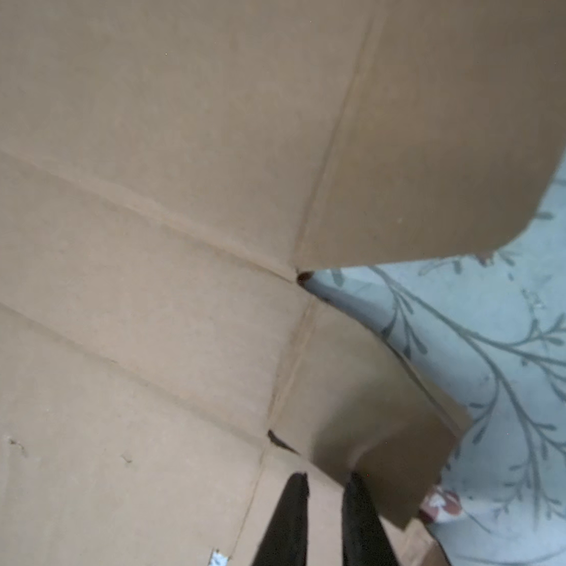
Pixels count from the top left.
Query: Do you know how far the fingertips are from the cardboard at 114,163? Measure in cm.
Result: ~10.4 centimeters
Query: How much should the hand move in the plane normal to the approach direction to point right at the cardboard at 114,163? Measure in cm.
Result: 5.8 centimeters left / 7.5 centimeters up
